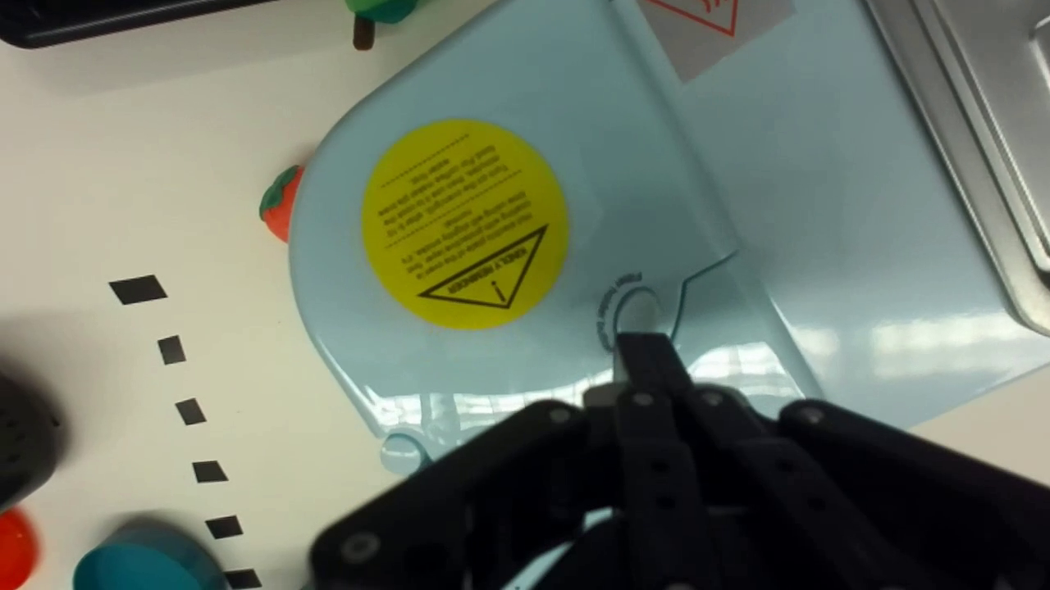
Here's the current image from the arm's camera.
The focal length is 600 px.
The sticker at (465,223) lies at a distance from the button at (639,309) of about 5.9 centimetres.
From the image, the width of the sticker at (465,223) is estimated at 6.4 centimetres.
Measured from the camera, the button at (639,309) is 18.4 centimetres away.
